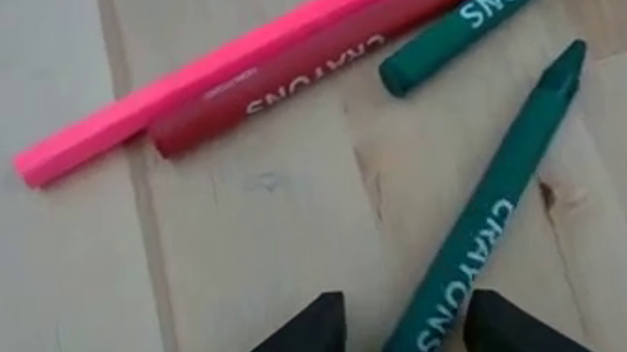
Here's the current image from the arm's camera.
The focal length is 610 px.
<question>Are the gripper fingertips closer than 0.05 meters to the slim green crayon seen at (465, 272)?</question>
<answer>yes</answer>
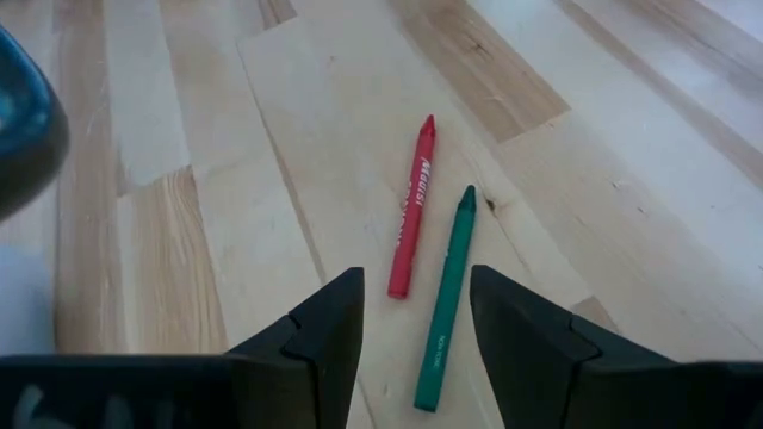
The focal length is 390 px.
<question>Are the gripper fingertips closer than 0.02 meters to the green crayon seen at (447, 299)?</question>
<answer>no</answer>
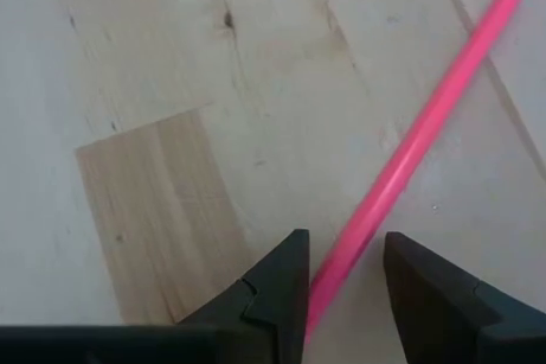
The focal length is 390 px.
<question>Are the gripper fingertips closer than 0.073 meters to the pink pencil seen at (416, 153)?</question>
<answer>yes</answer>
